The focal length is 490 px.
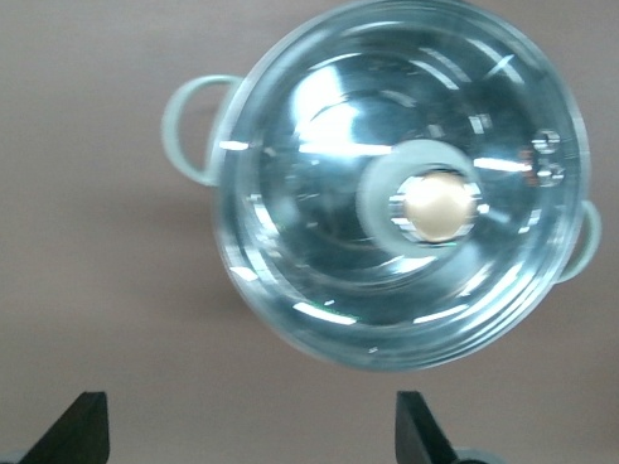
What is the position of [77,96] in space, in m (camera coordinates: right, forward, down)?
(-0.198, 0.402, -0.116)

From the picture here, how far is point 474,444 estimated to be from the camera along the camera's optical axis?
523 millimetres

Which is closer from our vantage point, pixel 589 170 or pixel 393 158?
pixel 393 158

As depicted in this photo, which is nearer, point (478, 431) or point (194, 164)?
point (194, 164)

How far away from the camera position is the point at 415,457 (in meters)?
0.130

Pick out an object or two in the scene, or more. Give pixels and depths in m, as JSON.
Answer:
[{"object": "pot", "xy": [293, 288], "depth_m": 0.355}]

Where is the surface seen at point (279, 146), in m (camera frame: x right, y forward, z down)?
(-0.022, 0.354, -0.062)

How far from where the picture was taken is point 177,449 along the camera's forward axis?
485mm

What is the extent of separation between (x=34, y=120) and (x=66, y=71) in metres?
0.050

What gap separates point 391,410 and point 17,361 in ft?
1.202

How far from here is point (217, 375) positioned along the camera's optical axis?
1.553 ft

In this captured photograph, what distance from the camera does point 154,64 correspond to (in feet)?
1.324

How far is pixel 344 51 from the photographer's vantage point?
322 mm

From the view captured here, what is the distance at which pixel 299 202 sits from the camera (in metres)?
0.388

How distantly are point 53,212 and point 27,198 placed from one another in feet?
0.083

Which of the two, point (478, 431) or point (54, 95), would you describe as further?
point (478, 431)

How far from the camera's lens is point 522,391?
518mm

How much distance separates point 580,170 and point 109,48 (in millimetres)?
370
